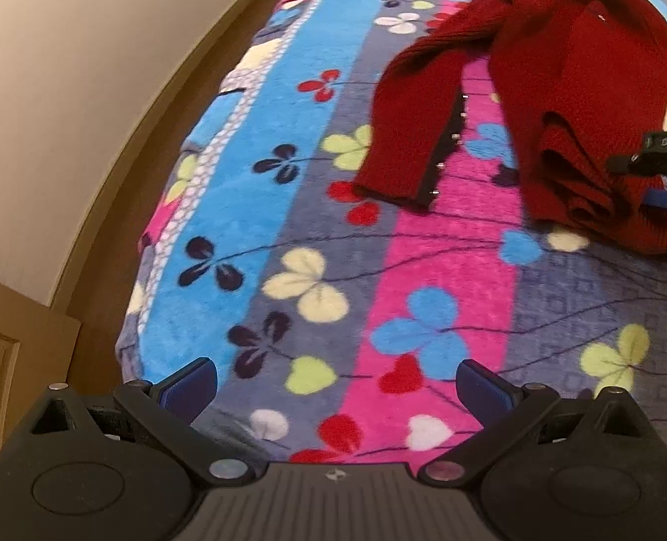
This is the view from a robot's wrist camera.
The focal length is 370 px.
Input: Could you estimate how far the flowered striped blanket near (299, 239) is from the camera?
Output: approx. 32.4 cm
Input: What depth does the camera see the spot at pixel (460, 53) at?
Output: approx. 36.7 cm
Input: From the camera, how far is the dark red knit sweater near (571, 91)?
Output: approx. 27.7 cm
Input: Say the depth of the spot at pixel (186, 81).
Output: approx. 129.4 cm
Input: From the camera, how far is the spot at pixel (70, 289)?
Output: approx. 96.0 cm
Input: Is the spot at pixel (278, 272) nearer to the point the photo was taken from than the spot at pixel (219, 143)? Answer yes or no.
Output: yes
